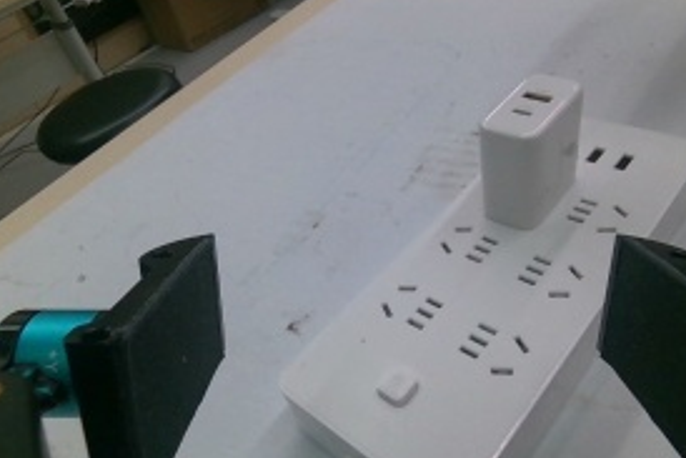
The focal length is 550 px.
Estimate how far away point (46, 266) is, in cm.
35.2
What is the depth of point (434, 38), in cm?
47.1
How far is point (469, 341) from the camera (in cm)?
20.7
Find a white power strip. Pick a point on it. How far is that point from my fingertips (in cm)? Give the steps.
Where the fingertips would meet: pixel (409, 299), depth ~ 11.4 cm
White power strip: pixel (426, 386), depth ~ 19.7 cm
Forward = object depth - fingertip depth = 19.7 - 11.4 = 8.3 cm
Right of the fingertips ~ 1.3 cm
Down from the fingertips ~ 3.7 cm
Straight-line distance = sqrt(forward**2 + right**2 + down**2) = sqrt(8.3**2 + 1.3**2 + 3.7**2) = 9.2 cm
